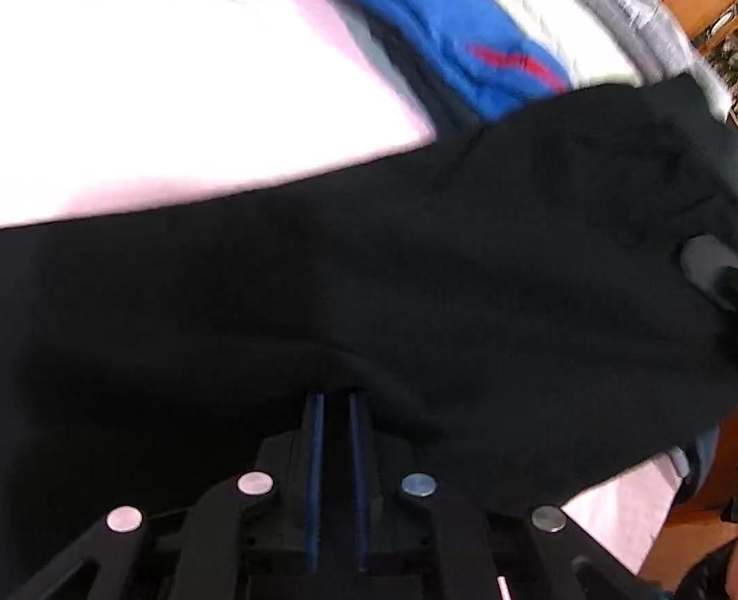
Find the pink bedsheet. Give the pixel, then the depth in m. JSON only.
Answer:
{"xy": [23, 86], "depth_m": 0.135}

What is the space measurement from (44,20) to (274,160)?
0.553ft

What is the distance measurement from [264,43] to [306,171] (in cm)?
10.7

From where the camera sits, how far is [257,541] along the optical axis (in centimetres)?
7.0

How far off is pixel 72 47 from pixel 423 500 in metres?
0.26

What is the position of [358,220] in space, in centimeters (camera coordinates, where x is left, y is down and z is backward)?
(0.4, -3.2, -17.2)

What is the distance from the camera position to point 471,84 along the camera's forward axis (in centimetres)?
23.5

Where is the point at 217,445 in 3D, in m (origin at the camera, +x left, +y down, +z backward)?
(0.050, 0.049, -0.129)

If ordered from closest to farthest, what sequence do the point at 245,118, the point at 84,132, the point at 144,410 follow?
the point at 144,410 → the point at 84,132 → the point at 245,118

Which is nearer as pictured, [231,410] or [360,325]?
[231,410]

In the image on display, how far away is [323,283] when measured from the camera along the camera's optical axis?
6.53 inches

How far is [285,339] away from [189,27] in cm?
20.4

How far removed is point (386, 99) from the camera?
25.0 centimetres

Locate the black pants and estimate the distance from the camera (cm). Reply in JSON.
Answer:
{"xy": [263, 285], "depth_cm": 15.6}

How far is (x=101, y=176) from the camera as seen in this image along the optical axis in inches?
5.98

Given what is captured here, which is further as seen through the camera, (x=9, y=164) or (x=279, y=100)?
(x=279, y=100)

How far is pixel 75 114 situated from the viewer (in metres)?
0.15

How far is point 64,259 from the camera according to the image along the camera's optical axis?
129mm

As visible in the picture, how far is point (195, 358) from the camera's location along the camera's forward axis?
0.450 feet
